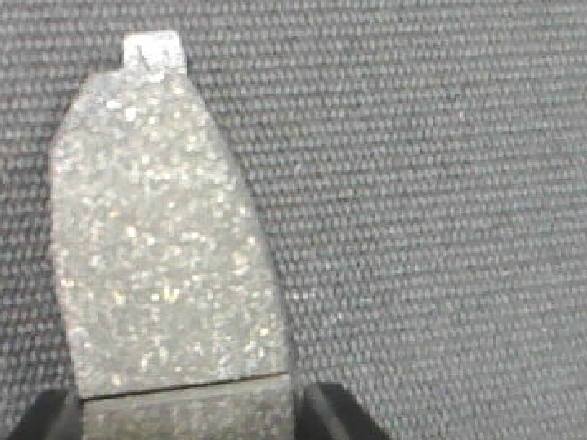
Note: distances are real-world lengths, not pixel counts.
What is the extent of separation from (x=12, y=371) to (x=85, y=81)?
0.046m

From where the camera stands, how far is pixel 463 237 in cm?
15.0

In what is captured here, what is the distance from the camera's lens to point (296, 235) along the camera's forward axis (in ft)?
0.459

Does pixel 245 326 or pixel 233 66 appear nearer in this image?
pixel 245 326

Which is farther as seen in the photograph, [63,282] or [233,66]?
[233,66]

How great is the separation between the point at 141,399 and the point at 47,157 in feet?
0.143

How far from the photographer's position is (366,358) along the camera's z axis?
13.9 centimetres

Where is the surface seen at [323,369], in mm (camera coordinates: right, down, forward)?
(5, 25, 137)

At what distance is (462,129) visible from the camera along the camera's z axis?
6.05 inches

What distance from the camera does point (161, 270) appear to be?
0.371ft

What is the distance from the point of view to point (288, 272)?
137mm

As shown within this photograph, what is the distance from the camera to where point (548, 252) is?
155mm

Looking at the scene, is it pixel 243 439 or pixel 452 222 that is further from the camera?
pixel 452 222

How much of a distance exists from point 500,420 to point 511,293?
0.022 meters

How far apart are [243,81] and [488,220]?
0.050 meters

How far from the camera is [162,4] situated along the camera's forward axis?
0.138m

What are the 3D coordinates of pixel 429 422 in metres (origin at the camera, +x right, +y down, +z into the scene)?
(0.022, 0.034, 0.142)

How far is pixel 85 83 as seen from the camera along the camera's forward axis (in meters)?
0.119

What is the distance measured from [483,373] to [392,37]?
61 mm

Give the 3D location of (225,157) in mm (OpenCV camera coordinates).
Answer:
(-10, -9, 120)

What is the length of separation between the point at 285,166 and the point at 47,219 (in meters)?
0.041
